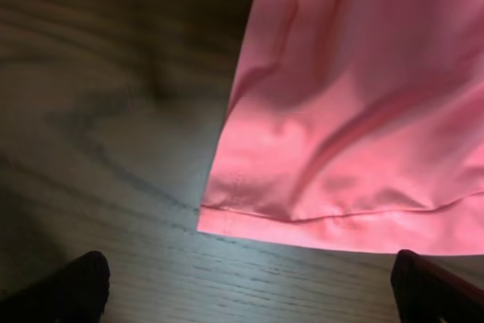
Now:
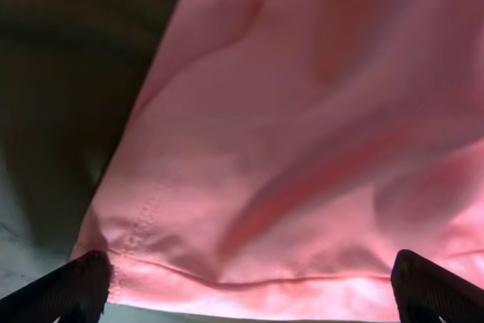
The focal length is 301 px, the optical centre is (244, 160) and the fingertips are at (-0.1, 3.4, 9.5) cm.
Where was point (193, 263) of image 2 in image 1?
[272, 209]
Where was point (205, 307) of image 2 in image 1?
[284, 239]
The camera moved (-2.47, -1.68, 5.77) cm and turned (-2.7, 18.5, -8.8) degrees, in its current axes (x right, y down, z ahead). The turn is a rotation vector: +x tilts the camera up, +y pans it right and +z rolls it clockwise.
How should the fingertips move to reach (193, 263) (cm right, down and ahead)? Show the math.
Same point in image 1: (272, 209)
Lens distortion: small
Corrected for the turn = (272, 209) rotated by (2.7, -18.5, 8.8) degrees = (167, 192)
Parallax in y = 192 − 263 = -71 px
Pixels from centre = 192 − 160 = 32 px
Depth = (focal length × move down − pixels from centre × move ahead) ÷ parallax = (301 × (-1.68) − 32 × 5.77) ÷ (-71) = (-505.68 − 184.64) ÷ (-71) = -690.32 ÷ (-71) = 9.7 cm
Right of the camera = (x − centre x) × depth ÷ focal length = (193 − 244) × 9.7 ÷ 301 = -1.6 cm
Down from the camera = (y − centre y) × depth ÷ focal length = (263 − 160) × 9.7 ÷ 301 = 3.3 cm
Offset = (right, down, depth) − fingertips = (-1.6, 3.3, 9.7) − (-0.1, 3.4, 9.5) = (-1.5, -0.1, 0.2) cm
Would closing now pinch that exact spot? yes
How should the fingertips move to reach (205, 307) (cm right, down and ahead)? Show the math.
Same point in image 1: (284, 239)
Lens distortion: small
Corrected for the turn = (284, 239) rotated by (2.7, -18.5, 8.8) degrees = (175, 223)
Parallax in y = 223 − 307 = -84 px
Pixels from centre = 223 − 160 = 63 px
Depth = (focal length × move down − pixels from centre × move ahead) ÷ parallax = (301 × (-1.68) − 63 × 5.77) ÷ (-84) = (-505.68 − 363.51) ÷ (-84) = -869.19 ÷ (-84) = 10.3 cm
Right of the camera = (x − centre x) × depth ÷ focal length = (205 − 244) × 10.3 ÷ 301 = -1.3 cm
Down from the camera = (y − centre y) × depth ÷ focal length = (307 − 160) × 10.3 ÷ 301 = 5.0 cm
Offset = (right, down, depth) − fingertips = (-1.3, 5.0, 10.3) − (-0.1, 3.4, 9.5) = (-1.2, 1.6, 0.8) cm
Would closing now pinch that exact spot? no
